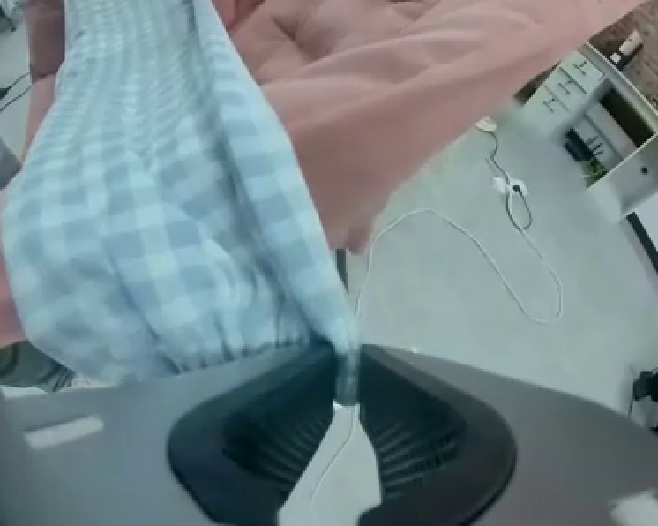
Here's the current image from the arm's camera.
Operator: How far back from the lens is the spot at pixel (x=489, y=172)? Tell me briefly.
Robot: Its depth is about 114.9 centimeters.
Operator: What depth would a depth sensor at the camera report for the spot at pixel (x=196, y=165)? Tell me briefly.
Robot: Estimated at 11.6 centimeters.
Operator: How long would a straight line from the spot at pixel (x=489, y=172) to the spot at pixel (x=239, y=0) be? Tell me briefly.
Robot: The distance is about 128.8 centimeters.
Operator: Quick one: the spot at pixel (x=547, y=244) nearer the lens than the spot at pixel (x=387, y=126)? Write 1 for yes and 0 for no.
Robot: 0
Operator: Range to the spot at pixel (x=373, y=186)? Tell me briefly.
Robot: Estimated at 13.6 centimeters.
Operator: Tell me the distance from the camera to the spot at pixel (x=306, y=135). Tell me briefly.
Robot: Close to 11.8 centimeters.
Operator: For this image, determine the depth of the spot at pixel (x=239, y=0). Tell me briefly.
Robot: Approximately 33.0 centimeters.
